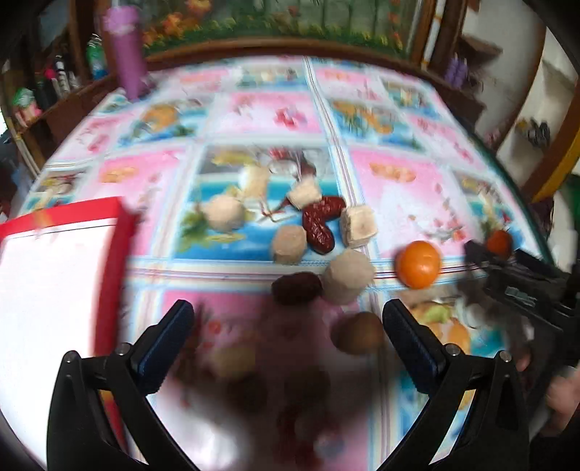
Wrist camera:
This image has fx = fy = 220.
**Question:** Find a brown round fruit. Give the pixel, then the depth in mm.
**Answer:** (359,331), 107 mm

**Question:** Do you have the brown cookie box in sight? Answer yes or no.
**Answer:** No.

**Question:** How much distance separates the camera from the surface at (341,163)?
**Answer:** Approx. 197 mm.

**Question:** Where in the image do you see the table, and how far from the camera (in mm)?
**Answer:** (398,202), 178 mm

